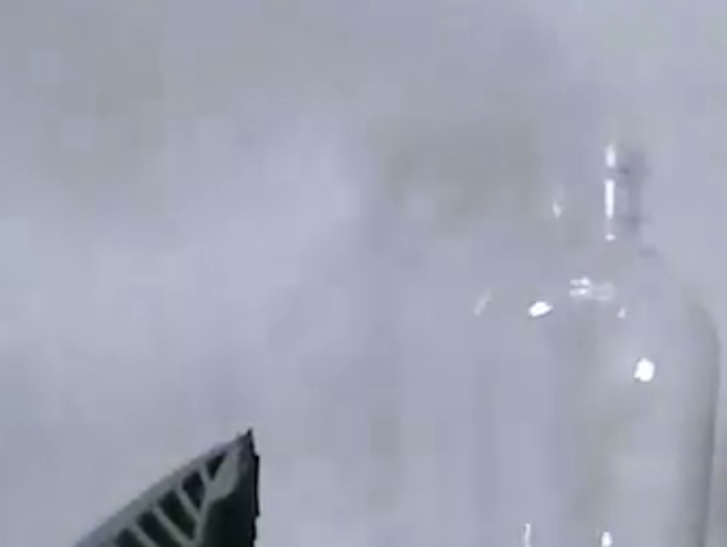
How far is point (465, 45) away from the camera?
155 mm

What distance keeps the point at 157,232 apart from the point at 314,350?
0.108 ft

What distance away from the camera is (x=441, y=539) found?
0.560 feet

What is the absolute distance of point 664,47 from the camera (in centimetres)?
15.7

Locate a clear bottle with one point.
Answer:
[588, 450]

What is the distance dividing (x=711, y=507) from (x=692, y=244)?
4.9cm

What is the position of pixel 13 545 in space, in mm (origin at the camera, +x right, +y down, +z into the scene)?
(-61, 48, 164)

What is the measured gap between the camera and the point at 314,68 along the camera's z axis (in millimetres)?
153

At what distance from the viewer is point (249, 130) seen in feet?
0.51

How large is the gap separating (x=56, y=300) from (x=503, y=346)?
0.248 feet

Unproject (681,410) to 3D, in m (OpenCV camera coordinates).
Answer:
(0.056, 0.024, 0.169)

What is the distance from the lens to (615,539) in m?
0.17

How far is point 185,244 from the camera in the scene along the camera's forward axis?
6.18 inches

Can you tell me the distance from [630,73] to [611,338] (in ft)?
0.14

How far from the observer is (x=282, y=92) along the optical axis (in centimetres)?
15.4
